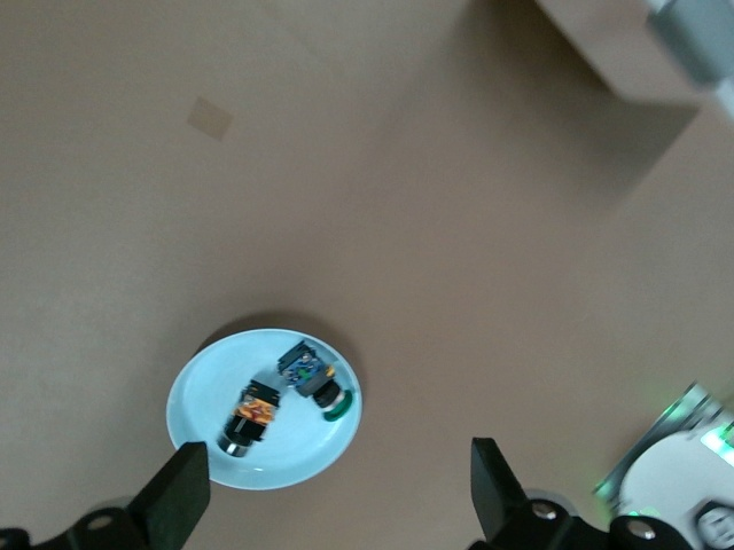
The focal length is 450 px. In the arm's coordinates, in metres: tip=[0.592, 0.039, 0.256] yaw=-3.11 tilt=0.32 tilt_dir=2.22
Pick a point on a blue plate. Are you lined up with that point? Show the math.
Blue plate: pixel (302, 444)
Spot straight below the gripper: (303, 251)
Error right in the image ≈ -0.017 m
Error up in the image ≈ -0.214 m
Image right, in the arm's axes = (cos(yaw), sin(yaw)) = (cos(-3.11), sin(-3.11)) = (-1.000, -0.032)
Image up, in the arm's axes = (-sin(yaw), cos(yaw)) = (0.032, -1.000)
Move = error right · image right + error up · image up = -0.017 · (-1.000, -0.032) + (-0.214) · (0.032, -1.000) = (0.010, 0.215) m
New position = tip + move = (0.592, 0.039) + (0.010, 0.215) = (0.602, 0.254) m
Length of the move = √(0.010² + 0.215²) = 0.215 m
Lined up (within 0.02 m)? 0.215 ≥ 0.02, so no
